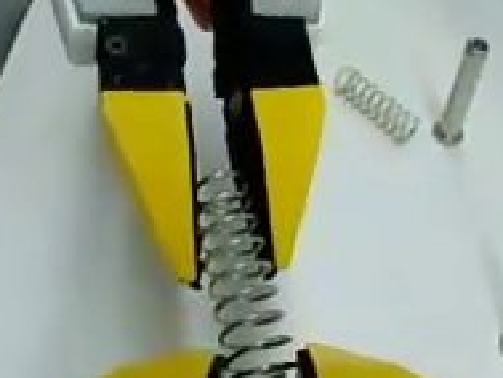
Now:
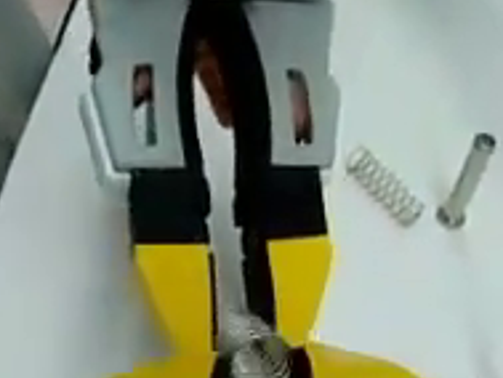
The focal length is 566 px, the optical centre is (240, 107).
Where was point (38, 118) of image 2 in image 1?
[14, 63]
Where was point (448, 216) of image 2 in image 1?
[445, 133]
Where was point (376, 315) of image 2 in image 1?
[378, 244]
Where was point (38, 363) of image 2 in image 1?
[21, 314]
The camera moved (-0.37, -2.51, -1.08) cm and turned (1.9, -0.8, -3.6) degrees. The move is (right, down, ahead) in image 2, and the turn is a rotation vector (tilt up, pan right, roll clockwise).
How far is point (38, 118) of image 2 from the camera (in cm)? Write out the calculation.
In image 1: (14, 63)
Lens distortion: too large to triangulate
Estimated depth ≈ 33.3 cm
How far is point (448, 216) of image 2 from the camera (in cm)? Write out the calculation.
In image 1: (445, 133)
Lens distortion: too large to triangulate
Estimated depth ≈ 28.4 cm
